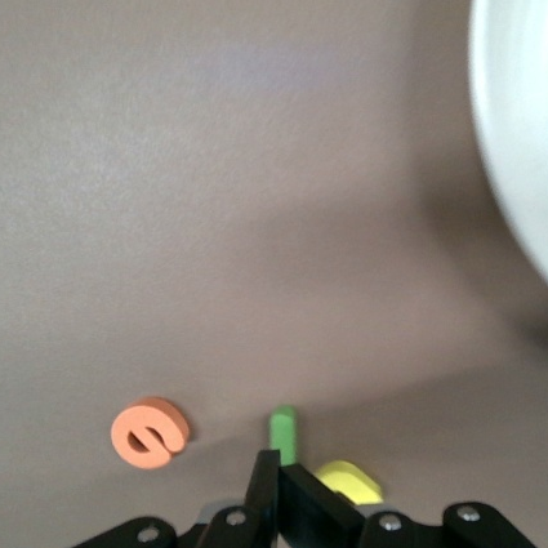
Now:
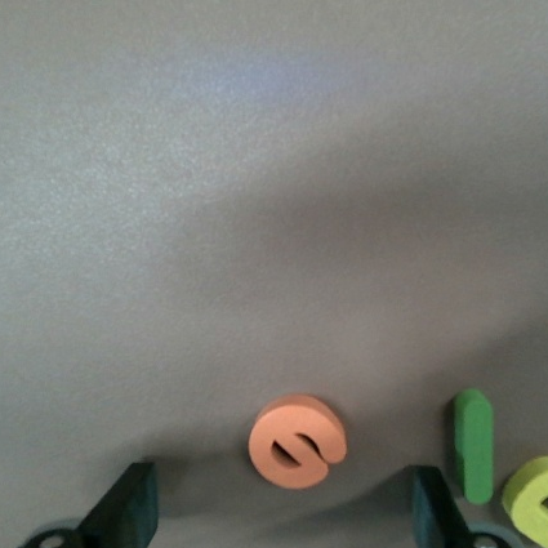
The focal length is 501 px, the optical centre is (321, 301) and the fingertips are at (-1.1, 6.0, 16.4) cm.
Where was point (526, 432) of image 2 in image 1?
[326, 440]
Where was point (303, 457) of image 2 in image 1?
[151, 445]
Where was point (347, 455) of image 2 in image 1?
[185, 446]
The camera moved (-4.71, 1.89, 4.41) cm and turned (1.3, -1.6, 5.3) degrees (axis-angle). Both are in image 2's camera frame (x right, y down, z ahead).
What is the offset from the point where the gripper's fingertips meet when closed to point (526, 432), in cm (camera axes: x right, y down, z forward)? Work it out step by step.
Same point in image 1: (326, 440)
Lens distortion: small
Corrected for the turn = (326, 440) rotated by (-1.3, 1.6, -5.3) degrees = (354, 451)
Parallax in x = 354 − 526 = -172 px
Pixels from centre = 354 − 321 = 33 px
Depth = (focal length × move right − pixels from centre × move ahead) / parallax = (501 × (-4.71) − 33 × 4.41) / (-172) = (-2359.71 − 145.53) / (-172) = -2505.24 / (-172) = 14.6 cm
Right of the camera = (x − centre x) × depth / focal length = (526 − 321) × 14.6 / 501 = 6.0 cm
Down from the camera = (y − centre y) × depth / focal length = (432 − 301) × 14.6 / 501 = 3.8 cm
From the fingertips = (right, down, depth) − fingertips = (6.0, 3.8, 14.6) − (-1.1, 6.0, 16.4) = (7.1, -2.2, -1.8) cm
Between the fingers? no
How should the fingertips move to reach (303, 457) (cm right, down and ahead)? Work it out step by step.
Same point in image 1: (151, 445)
Lens distortion: small
Corrected for the turn = (151, 445) rotated by (-1.3, 1.6, -5.3) degrees = (180, 471)
Parallax in x = 180 − 303 = -123 px
Pixels from centre = 180 − 321 = -141 px
Depth = (focal length × move right − pixels from centre × move ahead) / parallax = (501 × (-4.71) − (-141) × 4.41) / (-123) = (-2359.71 − (-621.81)) / (-123) = -1737.9 / (-123) = 14.1 cm
Right of the camera = (x − centre x) × depth / focal length = (303 − 321) × 14.1 / 501 = -0.5 cm
Down from the camera = (y − centre y) × depth / focal length = (457 − 301) × 14.1 / 501 = 4.4 cm
From the fingertips = (right, down, depth) − fingertips = (-0.5, 4.4, 14.1) − (-1.1, 6.0, 16.4) = (0.6, -1.6, -2.3) cm
Between the fingers? no
